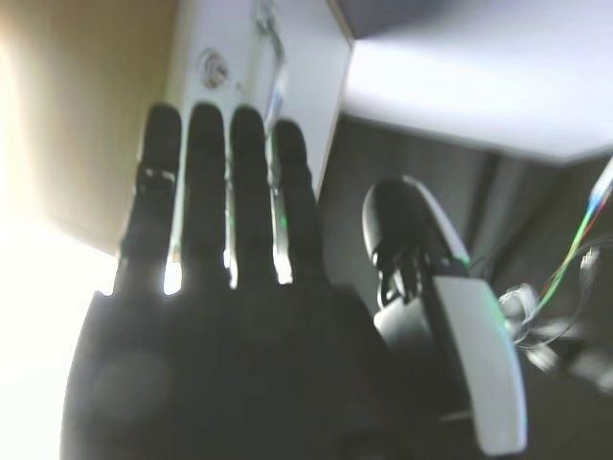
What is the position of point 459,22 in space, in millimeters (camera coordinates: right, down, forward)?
(168, -250, 325)

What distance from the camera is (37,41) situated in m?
0.20

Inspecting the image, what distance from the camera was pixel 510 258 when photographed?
0.84m

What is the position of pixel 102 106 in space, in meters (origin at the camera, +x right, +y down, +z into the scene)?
(-0.133, -0.091, 0.191)

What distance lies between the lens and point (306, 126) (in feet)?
1.15

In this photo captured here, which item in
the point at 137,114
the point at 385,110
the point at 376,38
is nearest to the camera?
the point at 137,114

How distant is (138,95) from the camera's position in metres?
0.18

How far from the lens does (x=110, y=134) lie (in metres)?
0.19

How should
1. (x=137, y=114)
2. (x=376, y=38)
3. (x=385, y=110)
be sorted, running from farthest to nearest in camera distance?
(x=385, y=110) → (x=376, y=38) → (x=137, y=114)

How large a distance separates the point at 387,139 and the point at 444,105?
30.4cm

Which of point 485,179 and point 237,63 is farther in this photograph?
point 485,179

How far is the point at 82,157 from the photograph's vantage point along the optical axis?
20.6 centimetres

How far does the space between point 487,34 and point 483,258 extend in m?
0.66

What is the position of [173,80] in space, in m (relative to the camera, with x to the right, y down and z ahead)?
(-0.077, -0.096, 0.172)

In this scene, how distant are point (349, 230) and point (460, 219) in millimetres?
320

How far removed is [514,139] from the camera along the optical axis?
0.70 m

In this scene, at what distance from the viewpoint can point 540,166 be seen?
0.81 m

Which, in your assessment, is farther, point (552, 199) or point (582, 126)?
point (552, 199)

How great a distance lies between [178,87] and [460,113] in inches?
24.41

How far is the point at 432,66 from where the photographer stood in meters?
0.45

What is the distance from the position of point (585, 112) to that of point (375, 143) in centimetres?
52.1

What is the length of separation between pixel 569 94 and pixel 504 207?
457mm

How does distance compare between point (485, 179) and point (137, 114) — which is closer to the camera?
point (137, 114)
